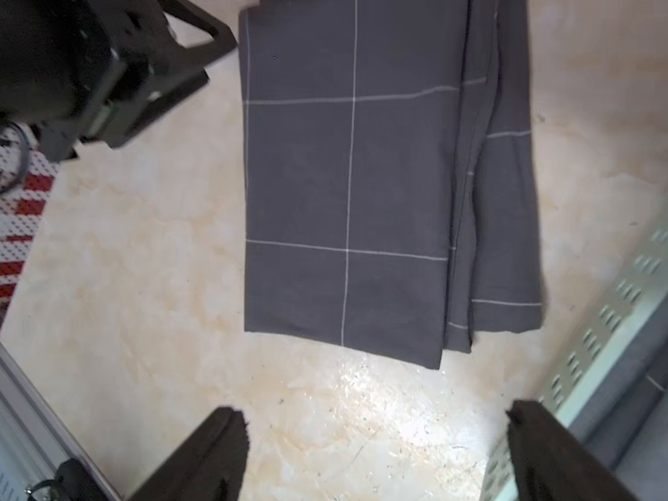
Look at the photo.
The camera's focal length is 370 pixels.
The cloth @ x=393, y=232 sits 15.4 cm from the gripper's fingertips.
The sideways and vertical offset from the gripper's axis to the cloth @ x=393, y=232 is 1.4 cm to the right and 2.5 cm down.
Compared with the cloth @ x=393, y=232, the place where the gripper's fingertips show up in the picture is lower.
